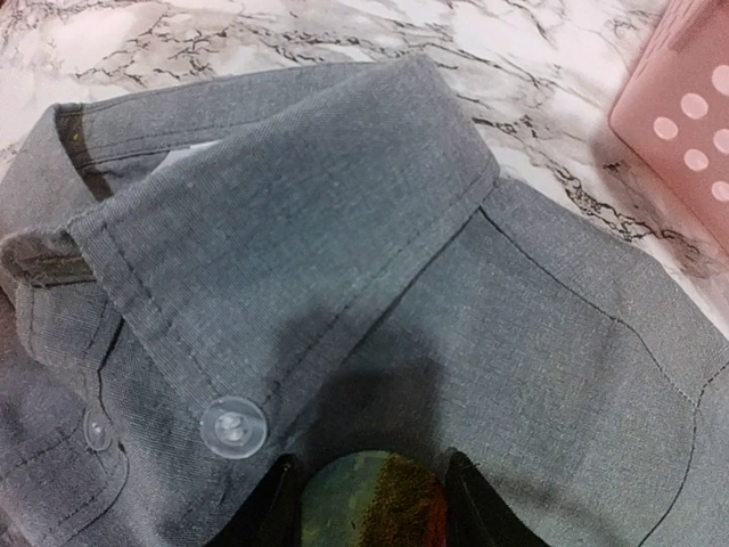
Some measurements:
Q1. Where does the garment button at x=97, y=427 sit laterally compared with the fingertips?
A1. left: 3.2 in

